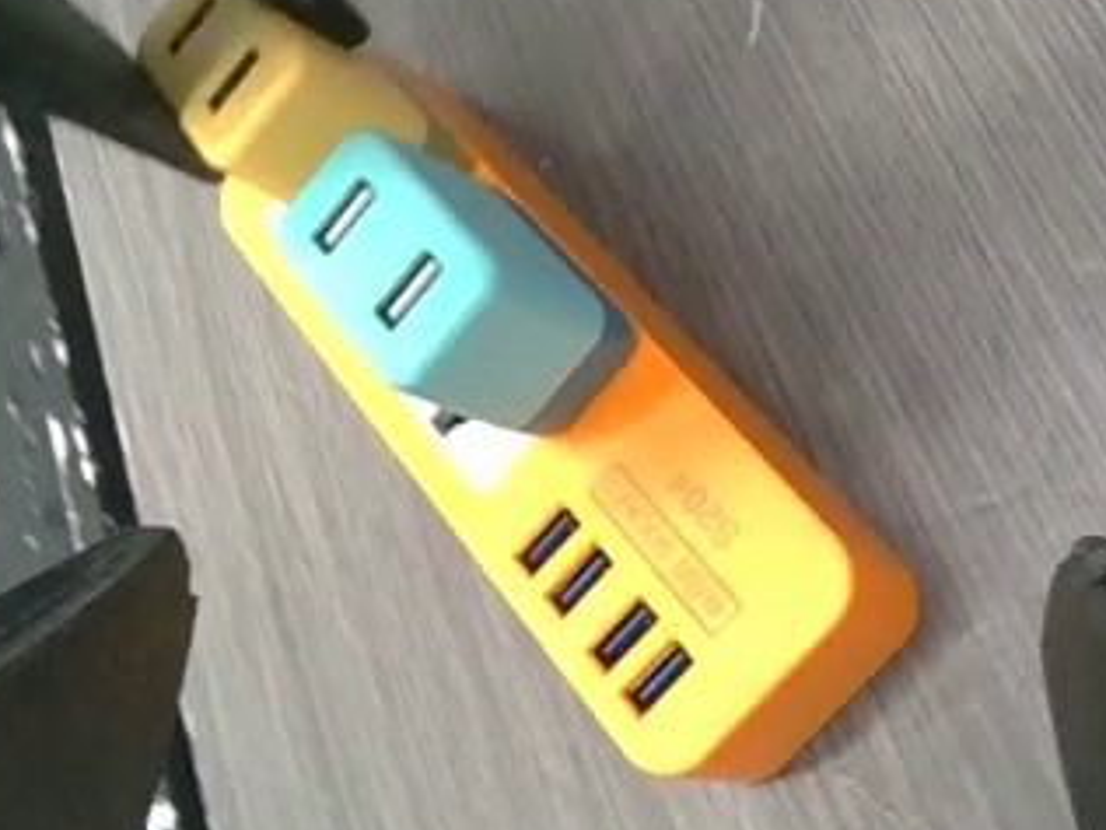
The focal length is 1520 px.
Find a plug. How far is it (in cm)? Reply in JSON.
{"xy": [470, 313], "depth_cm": 21.6}
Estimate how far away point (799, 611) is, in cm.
23.0
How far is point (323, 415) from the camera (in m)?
0.323
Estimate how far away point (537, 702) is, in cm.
28.4
